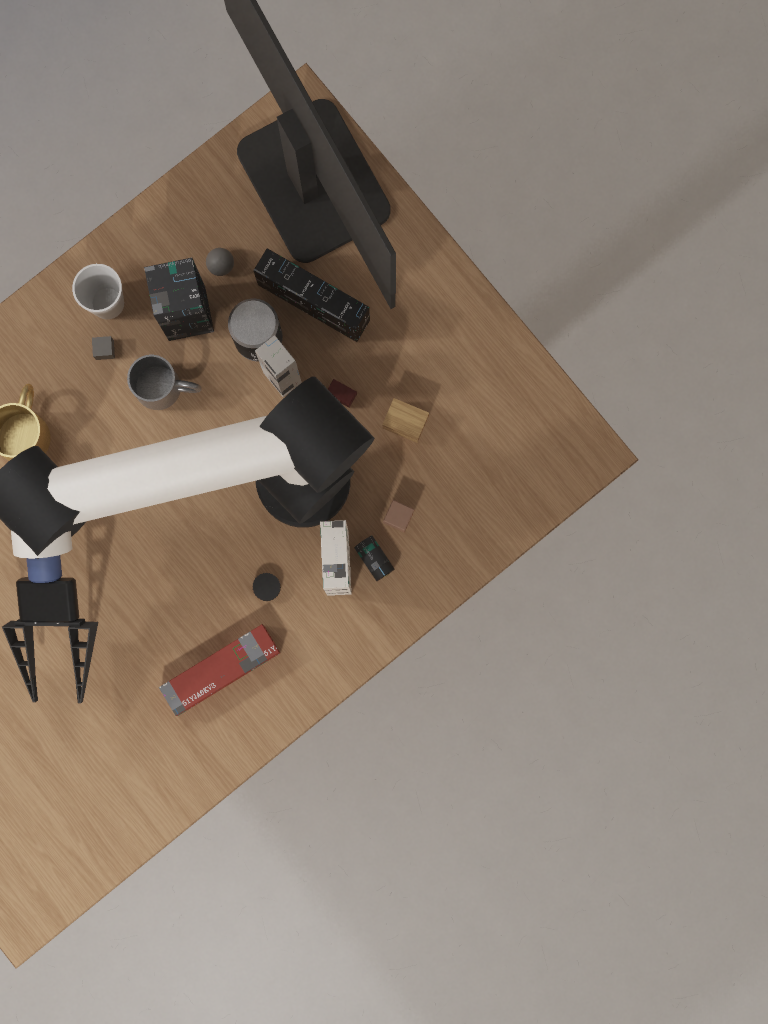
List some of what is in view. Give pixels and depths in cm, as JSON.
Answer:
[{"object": "block", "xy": [342, 392], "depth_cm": 275.9}]

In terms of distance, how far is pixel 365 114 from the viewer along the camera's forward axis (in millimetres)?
3646

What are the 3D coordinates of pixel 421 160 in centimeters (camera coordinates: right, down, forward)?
(7.4, -69.5, 363.5)

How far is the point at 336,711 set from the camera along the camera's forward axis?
11.548 ft

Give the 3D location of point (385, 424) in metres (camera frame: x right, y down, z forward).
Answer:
(0.002, -0.130, 2.740)

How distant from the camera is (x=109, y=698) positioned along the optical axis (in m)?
2.735

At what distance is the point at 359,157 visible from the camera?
2811 millimetres

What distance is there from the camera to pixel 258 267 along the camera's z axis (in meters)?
2.706

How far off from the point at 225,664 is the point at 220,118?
138.1 centimetres

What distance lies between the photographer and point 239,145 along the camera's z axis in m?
2.814

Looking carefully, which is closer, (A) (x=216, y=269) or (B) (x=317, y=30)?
(A) (x=216, y=269)

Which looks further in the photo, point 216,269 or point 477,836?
point 477,836

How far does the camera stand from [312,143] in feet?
8.341

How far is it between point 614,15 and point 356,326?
51.42 inches

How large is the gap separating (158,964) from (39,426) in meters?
1.252

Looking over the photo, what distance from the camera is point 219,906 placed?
3482 mm

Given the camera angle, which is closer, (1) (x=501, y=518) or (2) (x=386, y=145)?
(1) (x=501, y=518)

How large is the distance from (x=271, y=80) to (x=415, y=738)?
4.569 feet
